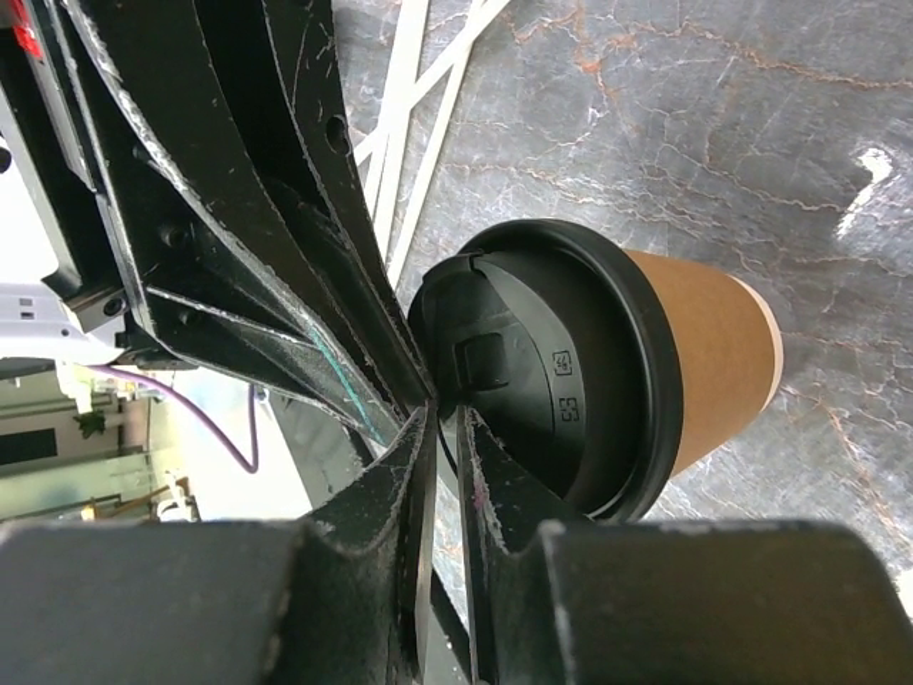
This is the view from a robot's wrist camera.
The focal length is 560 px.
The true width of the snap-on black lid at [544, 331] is 5.2 centimetres.
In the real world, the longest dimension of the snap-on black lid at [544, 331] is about 7.4 centimetres.
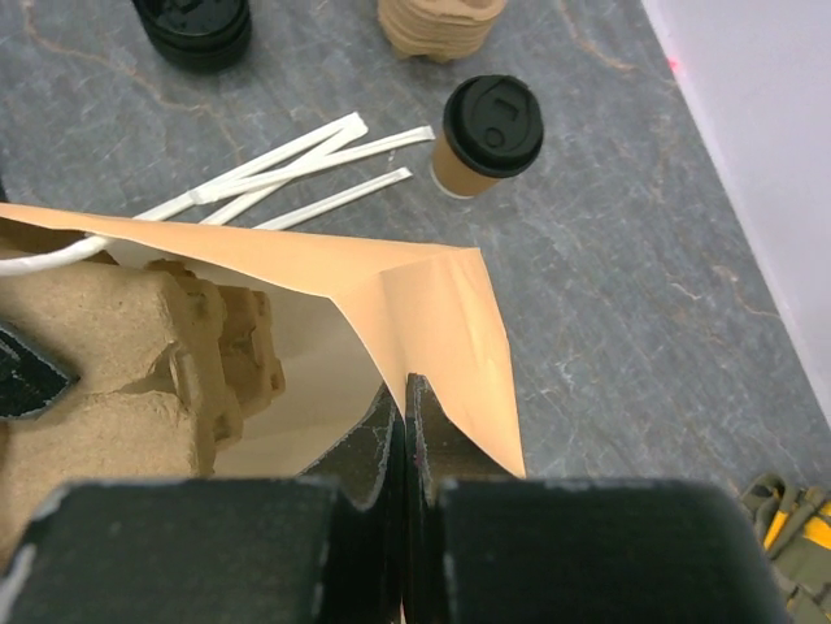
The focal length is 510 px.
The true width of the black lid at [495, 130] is 8.3 centimetres.
